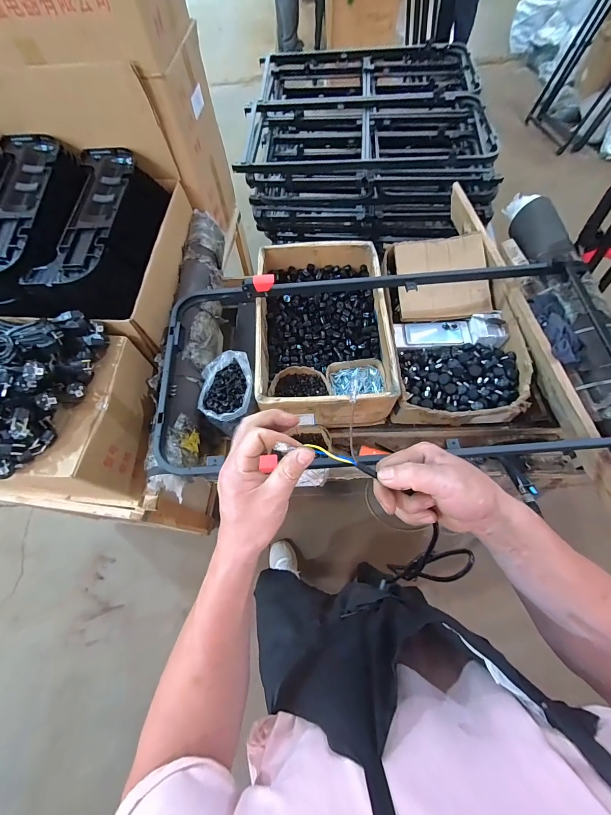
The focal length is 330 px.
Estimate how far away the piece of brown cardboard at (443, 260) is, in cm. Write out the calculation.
Endpoints: (397, 293), (488, 281)
Actual span: about 27.2 cm
Apparent span = sqrt((488 - 397)^2 + (293 - 281)^2) = 92 px
Depth = focal length * actual span / apparent span = 330 * 27.2 / 92 = 97.6 cm
